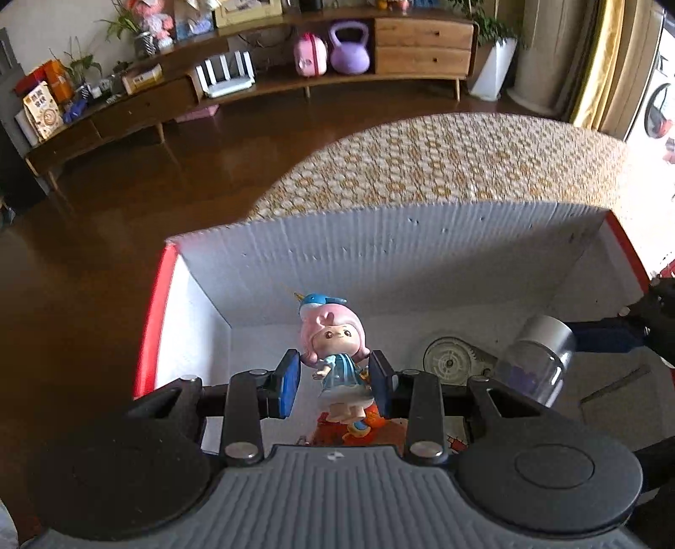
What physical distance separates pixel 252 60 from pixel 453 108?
1080 millimetres

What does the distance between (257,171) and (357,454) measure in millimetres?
1242

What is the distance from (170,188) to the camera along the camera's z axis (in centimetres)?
117.0

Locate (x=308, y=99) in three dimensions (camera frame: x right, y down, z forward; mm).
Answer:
(-139, -943, 1449)

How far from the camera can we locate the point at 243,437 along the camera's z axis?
0.225 feet

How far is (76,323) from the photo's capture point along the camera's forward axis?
2.809ft

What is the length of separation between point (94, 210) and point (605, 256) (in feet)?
5.568

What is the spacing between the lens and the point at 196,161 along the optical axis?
1.250 meters

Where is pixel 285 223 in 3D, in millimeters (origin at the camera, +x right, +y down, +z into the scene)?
(-25, -29, 157)

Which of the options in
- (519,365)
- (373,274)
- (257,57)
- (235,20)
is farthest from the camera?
(257,57)

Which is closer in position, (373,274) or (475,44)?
(373,274)

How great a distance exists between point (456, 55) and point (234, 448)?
169.6cm

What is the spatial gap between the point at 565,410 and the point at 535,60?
186.9 centimetres

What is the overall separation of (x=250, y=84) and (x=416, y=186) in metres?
1.371

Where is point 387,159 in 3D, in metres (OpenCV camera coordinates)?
(0.061, -0.141, 0.349)

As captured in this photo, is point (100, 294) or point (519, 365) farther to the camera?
point (100, 294)

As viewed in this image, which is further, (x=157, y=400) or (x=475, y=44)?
(x=475, y=44)

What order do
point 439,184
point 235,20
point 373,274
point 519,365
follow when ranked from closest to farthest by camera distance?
1. point 519,365
2. point 373,274
3. point 439,184
4. point 235,20

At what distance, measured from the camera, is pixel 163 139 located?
1345 mm

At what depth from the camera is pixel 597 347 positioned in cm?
12.0

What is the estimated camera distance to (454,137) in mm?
373

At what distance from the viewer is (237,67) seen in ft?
4.110

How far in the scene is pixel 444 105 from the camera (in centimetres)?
137.6
